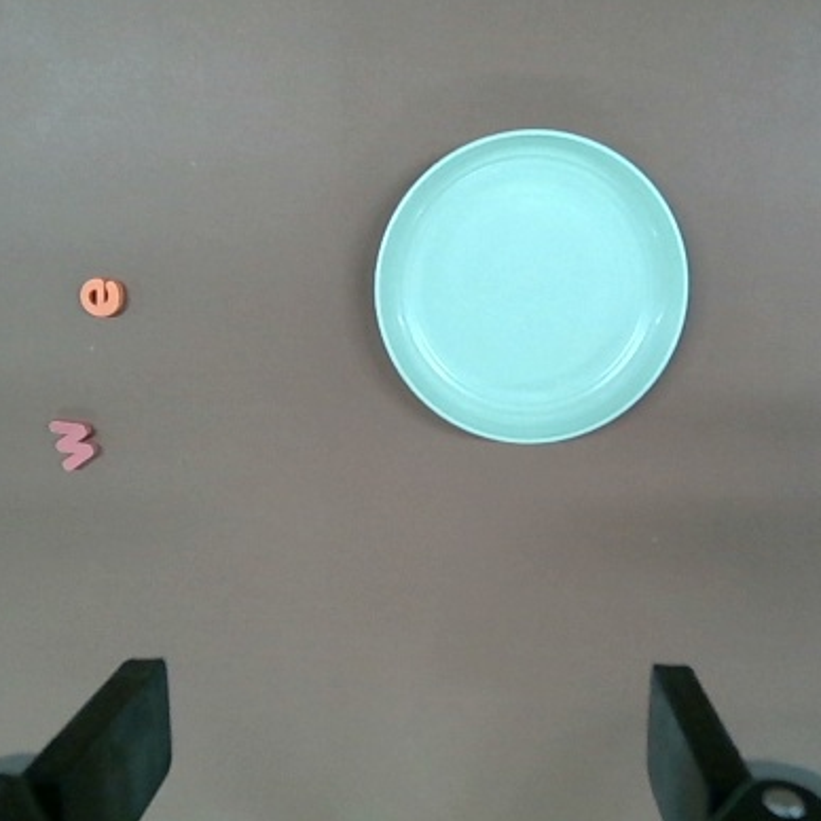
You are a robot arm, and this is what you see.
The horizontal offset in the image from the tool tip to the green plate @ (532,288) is 5 centimetres right.
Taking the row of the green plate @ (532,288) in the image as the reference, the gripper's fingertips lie below it.
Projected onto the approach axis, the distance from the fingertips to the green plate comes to 38 centimetres.
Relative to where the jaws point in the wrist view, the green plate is 8 centimetres up.
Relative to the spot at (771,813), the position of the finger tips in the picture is higher.
